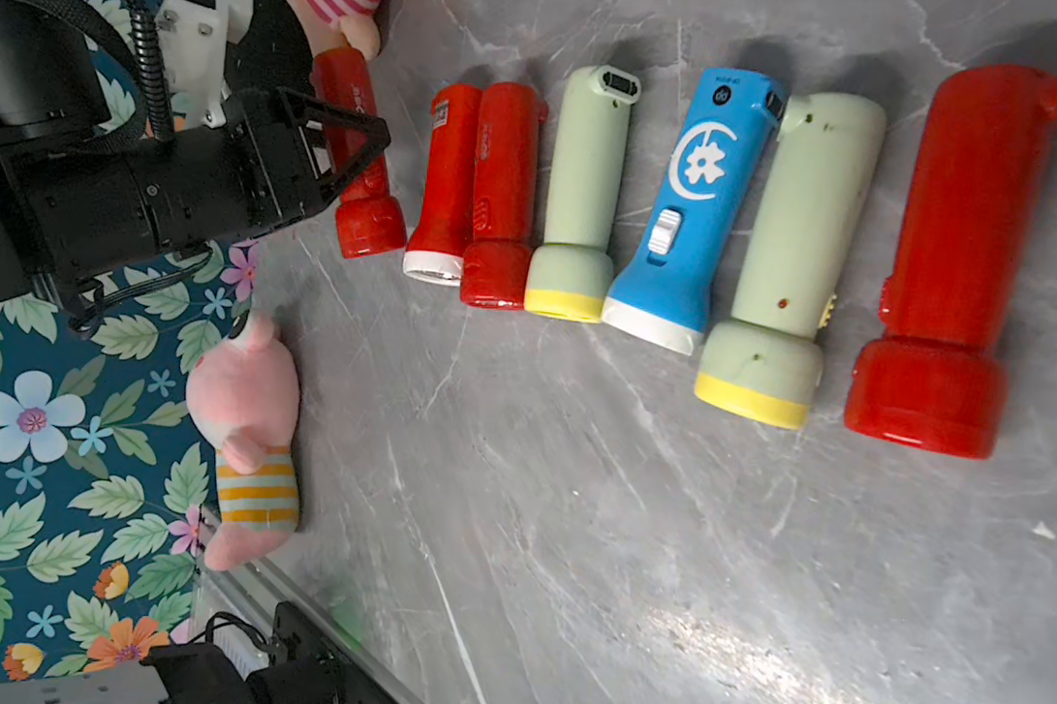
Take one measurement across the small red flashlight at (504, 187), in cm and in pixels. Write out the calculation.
Physical size ≈ 12.0 cm
Opposite edges: (492, 307), (515, 84)
Size in pixels = √((515 - 492)² + (307 - 84)²) = 224 px
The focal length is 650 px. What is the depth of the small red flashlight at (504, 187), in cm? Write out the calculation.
Distance from the camera = focal length · physical size / size in pixels = 650 · 12.0 / 224 = 34.8 cm
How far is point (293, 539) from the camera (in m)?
0.60
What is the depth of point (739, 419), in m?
0.30
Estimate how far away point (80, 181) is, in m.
0.30
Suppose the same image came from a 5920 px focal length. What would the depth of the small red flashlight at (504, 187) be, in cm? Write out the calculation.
Distance from the camera = focal length · physical size / size in pixels = 5920 · 12.0 / 224 = 317.1 cm
